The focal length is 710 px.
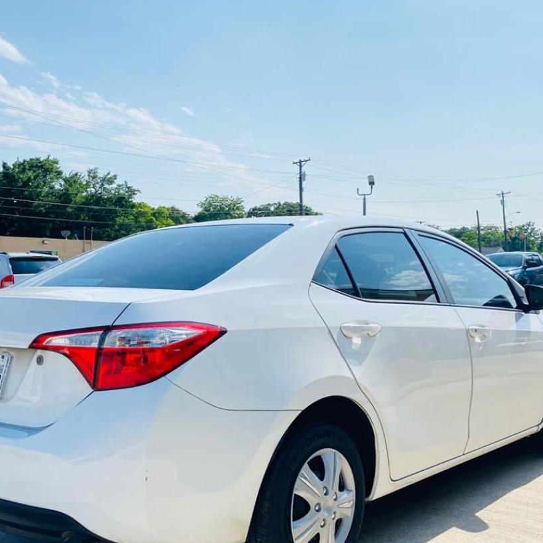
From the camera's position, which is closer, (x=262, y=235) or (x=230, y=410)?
(x=230, y=410)

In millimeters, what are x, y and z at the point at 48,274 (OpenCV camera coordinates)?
(-1090, 16, 3427)

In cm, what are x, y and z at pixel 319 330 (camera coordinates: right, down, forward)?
(19, 24, 286)

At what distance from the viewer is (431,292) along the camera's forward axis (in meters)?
3.69

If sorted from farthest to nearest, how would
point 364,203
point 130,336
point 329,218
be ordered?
1. point 364,203
2. point 329,218
3. point 130,336

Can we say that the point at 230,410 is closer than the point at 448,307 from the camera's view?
Yes

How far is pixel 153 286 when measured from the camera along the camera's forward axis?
2.78 meters

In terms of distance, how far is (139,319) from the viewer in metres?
2.41

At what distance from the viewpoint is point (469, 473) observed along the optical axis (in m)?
4.52

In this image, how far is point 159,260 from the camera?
3.15m

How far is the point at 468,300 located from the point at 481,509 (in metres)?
1.15

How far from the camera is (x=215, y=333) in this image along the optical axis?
8.18 feet

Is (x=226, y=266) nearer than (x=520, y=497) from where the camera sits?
Yes

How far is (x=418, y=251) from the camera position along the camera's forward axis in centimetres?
379

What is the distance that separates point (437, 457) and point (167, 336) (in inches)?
67.3

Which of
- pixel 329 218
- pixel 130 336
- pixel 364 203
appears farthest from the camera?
pixel 364 203

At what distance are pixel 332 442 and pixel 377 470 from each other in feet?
1.17

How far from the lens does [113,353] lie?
2.36m

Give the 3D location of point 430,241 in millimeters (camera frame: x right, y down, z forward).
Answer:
(886, -167, 3959)

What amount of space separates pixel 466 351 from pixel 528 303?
1.07m

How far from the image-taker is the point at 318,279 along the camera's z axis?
306 centimetres

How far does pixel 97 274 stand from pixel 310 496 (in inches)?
52.9

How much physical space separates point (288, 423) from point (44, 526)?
0.92 meters
